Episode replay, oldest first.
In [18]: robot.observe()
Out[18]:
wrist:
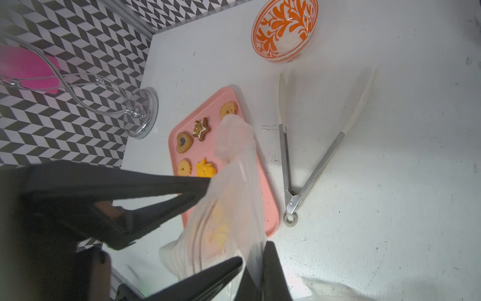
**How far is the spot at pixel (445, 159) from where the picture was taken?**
Roughly 20.1 centimeters.

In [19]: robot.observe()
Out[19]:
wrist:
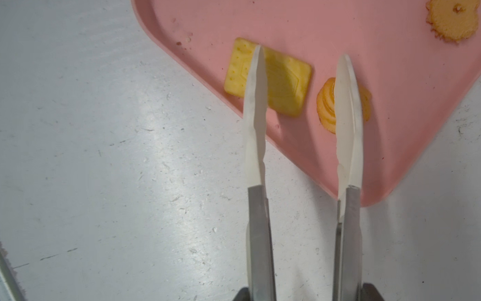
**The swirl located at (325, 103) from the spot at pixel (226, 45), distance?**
Roughly 8.2 centimeters.

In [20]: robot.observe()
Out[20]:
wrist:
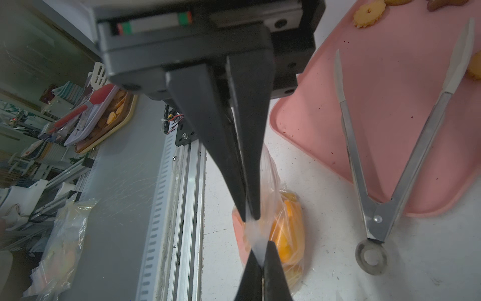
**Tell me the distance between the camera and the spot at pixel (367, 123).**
Roughly 19.8 centimeters.

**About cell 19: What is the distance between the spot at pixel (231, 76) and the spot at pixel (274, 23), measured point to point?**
Roughly 5.0 centimeters.

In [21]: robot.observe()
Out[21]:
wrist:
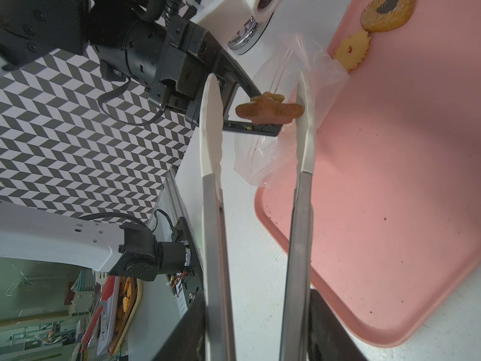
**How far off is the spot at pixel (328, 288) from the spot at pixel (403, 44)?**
Roughly 23.7 centimeters.

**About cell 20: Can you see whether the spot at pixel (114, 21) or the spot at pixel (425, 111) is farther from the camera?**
The spot at pixel (425, 111).

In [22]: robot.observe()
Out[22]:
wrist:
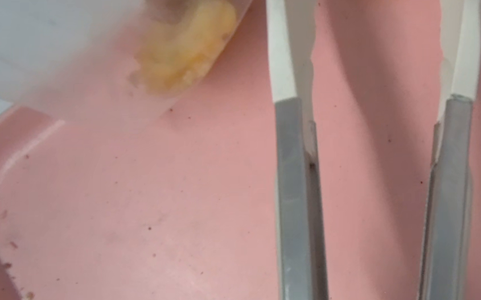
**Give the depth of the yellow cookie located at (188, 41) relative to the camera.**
Roughly 15.1 centimeters.

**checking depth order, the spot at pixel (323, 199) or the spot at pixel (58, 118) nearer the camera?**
The spot at pixel (323, 199).

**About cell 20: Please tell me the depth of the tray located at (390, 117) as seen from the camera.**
Roughly 19.0 centimeters.

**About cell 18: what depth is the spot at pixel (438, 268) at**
Roughly 18.8 centimeters.

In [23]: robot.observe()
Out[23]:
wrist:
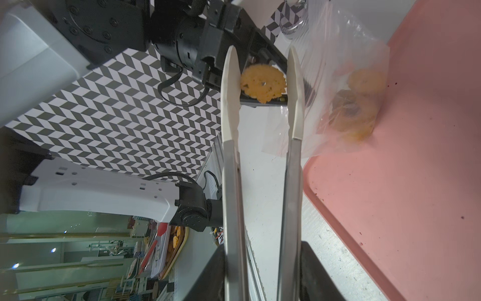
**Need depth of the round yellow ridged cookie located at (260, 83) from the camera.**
Roughly 16.1 centimeters.

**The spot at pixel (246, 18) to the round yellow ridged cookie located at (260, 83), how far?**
Roughly 5.3 centimeters.

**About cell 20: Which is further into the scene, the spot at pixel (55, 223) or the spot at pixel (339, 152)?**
The spot at pixel (55, 223).

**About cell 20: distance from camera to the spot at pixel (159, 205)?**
Roughly 31.5 centimeters.

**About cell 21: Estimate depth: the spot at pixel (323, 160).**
Roughly 23.5 centimeters.

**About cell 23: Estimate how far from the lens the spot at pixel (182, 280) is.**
Roughly 52.9 centimeters.

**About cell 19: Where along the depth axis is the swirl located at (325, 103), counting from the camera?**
Roughly 15.8 centimeters.

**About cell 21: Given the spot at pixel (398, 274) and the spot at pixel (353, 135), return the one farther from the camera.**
The spot at pixel (353, 135).

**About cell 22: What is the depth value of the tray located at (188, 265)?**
Roughly 15.7 centimeters.

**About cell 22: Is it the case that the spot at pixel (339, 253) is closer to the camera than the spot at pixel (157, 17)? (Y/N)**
Y.

